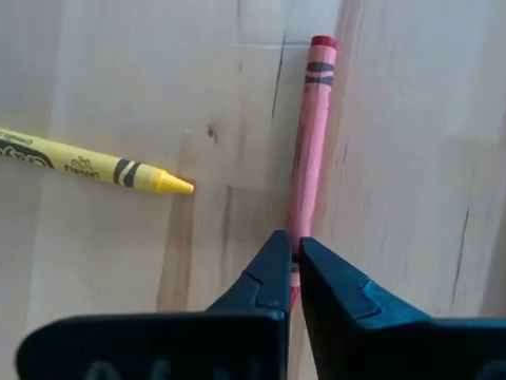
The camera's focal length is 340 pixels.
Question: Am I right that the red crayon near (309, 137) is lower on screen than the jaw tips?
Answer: no

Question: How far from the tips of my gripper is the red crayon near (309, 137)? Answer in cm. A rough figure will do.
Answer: 4

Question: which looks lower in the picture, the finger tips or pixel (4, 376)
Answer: pixel (4, 376)

